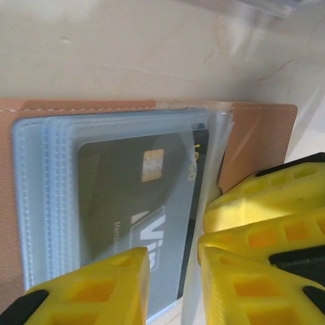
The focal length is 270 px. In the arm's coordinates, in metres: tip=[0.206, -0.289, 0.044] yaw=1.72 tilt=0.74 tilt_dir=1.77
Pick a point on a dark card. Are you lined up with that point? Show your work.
Dark card: pixel (122, 201)
Spot straight below the gripper: (152, 242)
Offset right in the picture ≈ -0.011 m
Offset up in the picture ≈ 0.023 m
Picture right, in the arm's axes = (cos(yaw), sin(yaw)) = (cos(1.72), sin(1.72)) = (-0.149, 0.989)
Picture up, in the arm's axes = (-sin(yaw), cos(yaw)) = (-0.989, -0.149)
Move = offset right · picture right + offset up · picture up = -0.011 · (-0.149, 0.989) + 0.023 · (-0.989, -0.149) = (-0.021, -0.014) m
Goal = tip + move = (0.206, -0.289) + (-0.021, -0.014) = (0.185, -0.303) m
Length of the move = √((-0.021)² + (-0.014)²) = 0.025 m
Lined up (within 0.02 m)? 0.025 ≥ 0.02, so no
